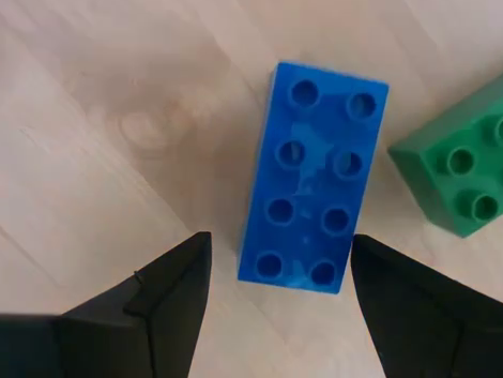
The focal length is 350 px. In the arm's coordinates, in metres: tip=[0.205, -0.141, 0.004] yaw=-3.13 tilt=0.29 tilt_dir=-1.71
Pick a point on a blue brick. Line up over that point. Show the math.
Blue brick: pixel (313, 177)
Spot straight below the gripper: (283, 249)
Offset right in the image ≈ 0.006 m
Offset up in the image ≈ 0.023 m
Image right, in the arm's axes = (cos(yaw), sin(yaw)) = (cos(-3.13), sin(-3.13)) = (-1.000, -0.012)
Image up, in the arm's axes = (-sin(yaw), cos(yaw)) = (0.012, -1.000)
Move = offset right × image right + offset up × image up = 0.006 × (-1.000, -0.012) + 0.023 × (0.012, -1.000) = (-0.006, -0.023) m
New position = tip + move = (0.205, -0.141) + (-0.006, -0.023) = (0.199, -0.164) m
Distance to move = √((-0.006)² + (-0.023)²) = 0.024 m
Lined up to begin with (within 0.02 m)? 0.024 ≥ 0.02, so no
